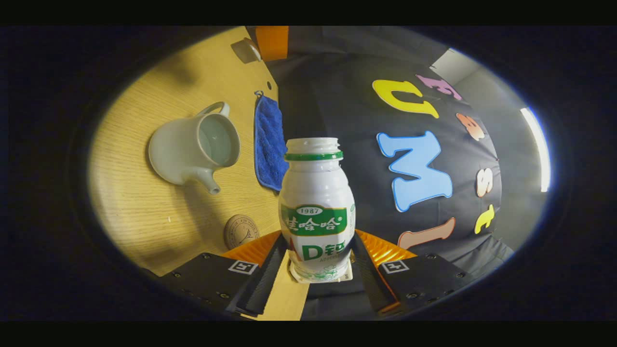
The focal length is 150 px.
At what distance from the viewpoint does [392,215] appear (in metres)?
0.49

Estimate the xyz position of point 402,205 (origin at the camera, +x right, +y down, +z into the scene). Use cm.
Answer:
(37.4, 9.0, 48.4)

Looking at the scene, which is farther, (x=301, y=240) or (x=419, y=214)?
(x=419, y=214)

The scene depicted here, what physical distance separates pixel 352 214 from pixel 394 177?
1.594ft

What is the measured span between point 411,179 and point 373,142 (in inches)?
9.30

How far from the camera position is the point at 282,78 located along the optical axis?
0.54 m

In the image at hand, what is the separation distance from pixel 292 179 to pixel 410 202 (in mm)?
581

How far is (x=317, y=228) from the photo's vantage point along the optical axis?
0.10 meters

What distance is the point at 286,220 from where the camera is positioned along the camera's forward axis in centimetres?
10.6

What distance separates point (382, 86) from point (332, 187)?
0.77 metres

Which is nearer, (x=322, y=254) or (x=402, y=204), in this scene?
(x=322, y=254)

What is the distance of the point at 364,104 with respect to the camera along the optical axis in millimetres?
503

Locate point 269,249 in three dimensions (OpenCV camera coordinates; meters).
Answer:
(-0.032, 0.058, 0.103)

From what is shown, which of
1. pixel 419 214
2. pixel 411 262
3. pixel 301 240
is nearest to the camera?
pixel 411 262

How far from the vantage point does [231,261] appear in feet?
0.23

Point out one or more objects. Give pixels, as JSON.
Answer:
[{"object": "open teapot", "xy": [192, 149]}, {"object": "ceiling light strip", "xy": [542, 148]}, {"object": "table", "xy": [129, 211]}, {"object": "water bottle", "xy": [317, 211]}]

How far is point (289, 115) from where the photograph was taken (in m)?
0.54

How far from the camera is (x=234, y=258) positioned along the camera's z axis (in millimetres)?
82
